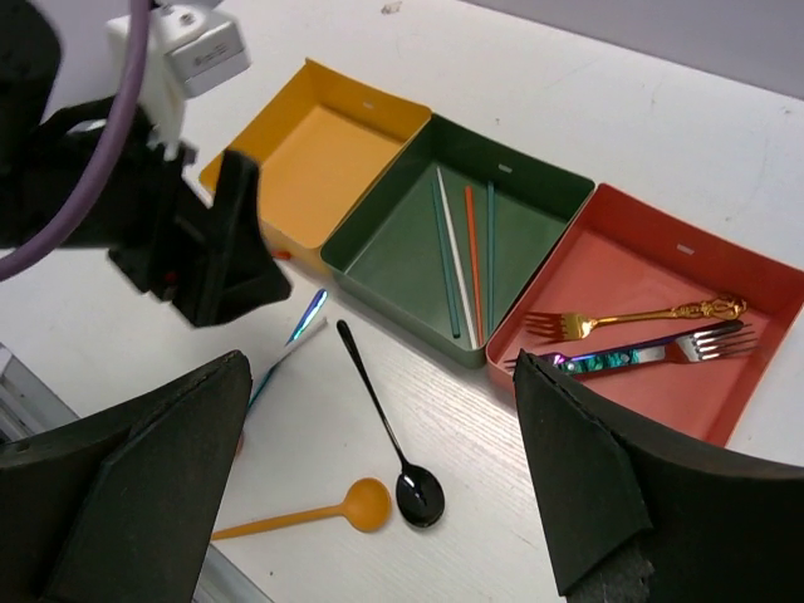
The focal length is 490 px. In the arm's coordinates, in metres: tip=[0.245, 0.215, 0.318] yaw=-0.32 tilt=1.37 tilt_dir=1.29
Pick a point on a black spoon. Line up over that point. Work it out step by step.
Black spoon: at (420, 495)
Where the gripper would land: (452, 492)
Error right in the image: about -0.025 m
Error up in the image: about -0.004 m
Image right, in the arm's axes = (cos(yaw), sin(yaw)) = (cos(-0.32), sin(-0.32)) = (0.949, -0.315)
Image up, in the arm's axes = (-sin(yaw), cos(yaw)) = (0.315, 0.949)
Move = error right * image right + error up * image up = -0.025 * (0.949, -0.315) + (-0.004) * (0.315, 0.949) = (-0.025, 0.004) m
Goal = tip + move = (0.245, 0.215) + (-0.025, 0.004) = (0.220, 0.219) m
Length of the move = sqrt((-0.025)^2 + 0.004^2) = 0.025 m
Lined up already (within 0.02 m)? 0.025 >= 0.02, so no
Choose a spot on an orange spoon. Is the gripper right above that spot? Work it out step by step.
Orange spoon: at (367, 503)
Where the gripper would land: (452, 492)
Error right in the image: about -0.071 m
Error up in the image: about -0.009 m
Image right, in the arm's axes = (cos(yaw), sin(yaw)) = (cos(-0.32), sin(-0.32)) = (0.949, -0.315)
Image up, in the arm's axes = (-sin(yaw), cos(yaw)) = (0.315, 0.949)
Move = error right * image right + error up * image up = -0.071 * (0.949, -0.315) + (-0.009) * (0.315, 0.949) = (-0.070, 0.014) m
Goal = tip + move = (0.245, 0.215) + (-0.070, 0.014) = (0.175, 0.229) m
Length of the move = sqrt((-0.070)^2 + 0.014^2) = 0.071 m
Lined up (within 0.02 m)? 0.071 >= 0.02, so no
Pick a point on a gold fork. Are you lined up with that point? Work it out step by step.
Gold fork: at (557, 327)
Where the gripper would land: (452, 492)
Error right in the image: about 0.102 m
Error up in the image: about 0.141 m
Image right, in the arm's axes = (cos(yaw), sin(yaw)) = (cos(-0.32), sin(-0.32)) = (0.949, -0.315)
Image up, in the arm's axes = (-sin(yaw), cos(yaw)) = (0.315, 0.949)
Move = error right * image right + error up * image up = 0.102 * (0.949, -0.315) + 0.141 * (0.315, 0.949) = (0.141, 0.102) m
Goal = tip + move = (0.245, 0.215) + (0.141, 0.102) = (0.386, 0.317) m
Length of the move = sqrt(0.141^2 + 0.102^2) = 0.174 m
Lined up (within 0.02 m)? 0.174 >= 0.02, so no
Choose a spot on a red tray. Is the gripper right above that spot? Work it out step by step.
Red tray: at (626, 258)
Where the gripper would land: (452, 492)
Error right in the image: about 0.177 m
Error up in the image: about 0.213 m
Image right, in the arm's axes = (cos(yaw), sin(yaw)) = (cos(-0.32), sin(-0.32)) = (0.949, -0.315)
Image up, in the arm's axes = (-sin(yaw), cos(yaw)) = (0.315, 0.949)
Move = error right * image right + error up * image up = 0.177 * (0.949, -0.315) + 0.213 * (0.315, 0.949) = (0.235, 0.146) m
Goal = tip + move = (0.245, 0.215) + (0.235, 0.146) = (0.480, 0.361) m
Length of the move = sqrt(0.235^2 + 0.146^2) = 0.277 m
Lined up (within 0.02 m)? 0.277 >= 0.02, so no
